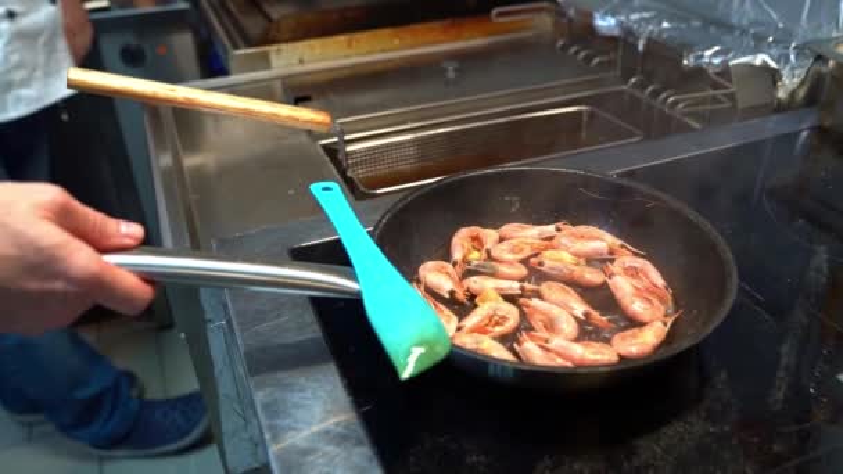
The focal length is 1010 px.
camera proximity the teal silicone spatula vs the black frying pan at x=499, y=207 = the teal silicone spatula
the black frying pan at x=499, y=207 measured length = 0.525 meters
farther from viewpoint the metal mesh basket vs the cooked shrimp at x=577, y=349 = the metal mesh basket
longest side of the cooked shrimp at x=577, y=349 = 0.069 meters
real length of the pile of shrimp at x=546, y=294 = 0.210 meters
